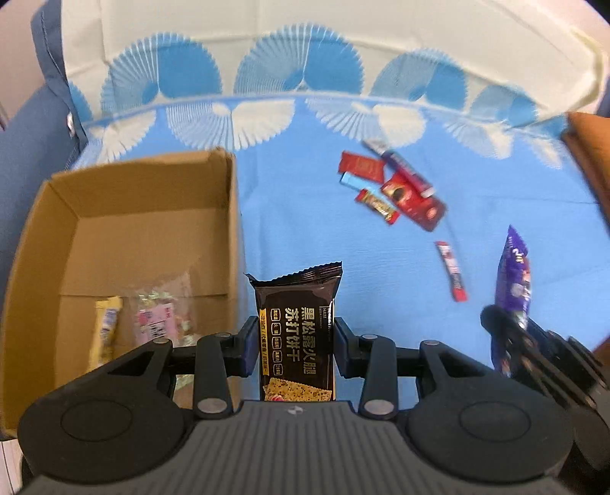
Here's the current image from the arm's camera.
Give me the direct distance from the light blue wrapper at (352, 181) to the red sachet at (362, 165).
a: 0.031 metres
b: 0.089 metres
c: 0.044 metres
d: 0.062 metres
c
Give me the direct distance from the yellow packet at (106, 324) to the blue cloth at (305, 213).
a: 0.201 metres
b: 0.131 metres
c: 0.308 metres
c
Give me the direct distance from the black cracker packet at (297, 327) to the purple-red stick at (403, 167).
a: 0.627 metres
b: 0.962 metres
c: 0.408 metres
c
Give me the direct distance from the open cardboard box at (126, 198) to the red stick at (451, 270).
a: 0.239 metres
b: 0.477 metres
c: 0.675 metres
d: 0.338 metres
b
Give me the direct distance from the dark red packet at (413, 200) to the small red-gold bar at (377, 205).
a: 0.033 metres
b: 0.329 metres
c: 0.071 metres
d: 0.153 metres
c
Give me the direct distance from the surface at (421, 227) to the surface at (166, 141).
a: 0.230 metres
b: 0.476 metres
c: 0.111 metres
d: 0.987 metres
b
